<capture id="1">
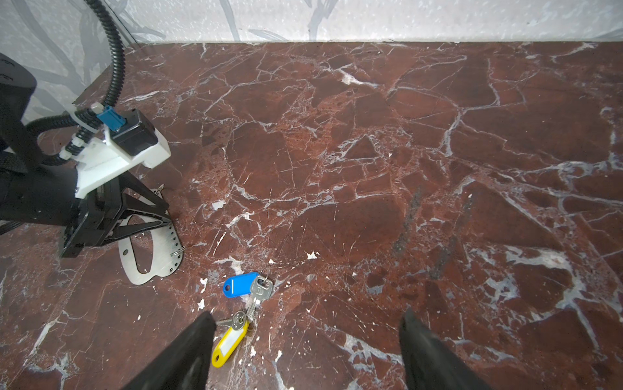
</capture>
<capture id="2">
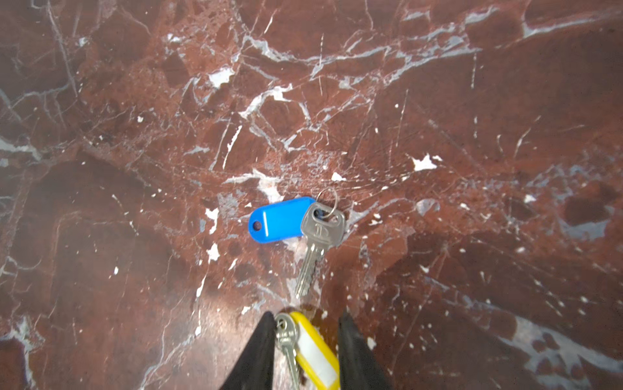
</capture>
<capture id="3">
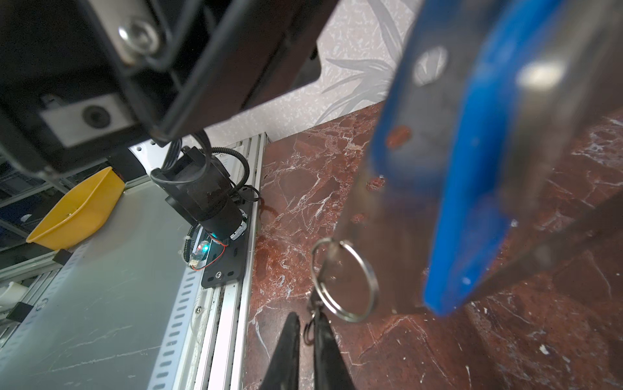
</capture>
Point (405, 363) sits 8.3 inches from the camera.
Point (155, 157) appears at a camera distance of 11.4 inches.
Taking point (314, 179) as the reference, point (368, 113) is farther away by 3.5 inches.
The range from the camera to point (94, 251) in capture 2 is 6.8 inches.
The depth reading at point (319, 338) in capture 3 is 3.0 inches.
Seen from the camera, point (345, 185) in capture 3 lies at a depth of 15.3 inches.
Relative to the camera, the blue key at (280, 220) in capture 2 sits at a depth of 5.4 inches.
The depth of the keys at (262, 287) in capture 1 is 9.9 inches.
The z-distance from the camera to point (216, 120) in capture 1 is 16.0 inches.
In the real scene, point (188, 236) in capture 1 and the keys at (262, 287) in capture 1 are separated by 5.3 inches, point to point.
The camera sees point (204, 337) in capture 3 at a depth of 11.5 inches.
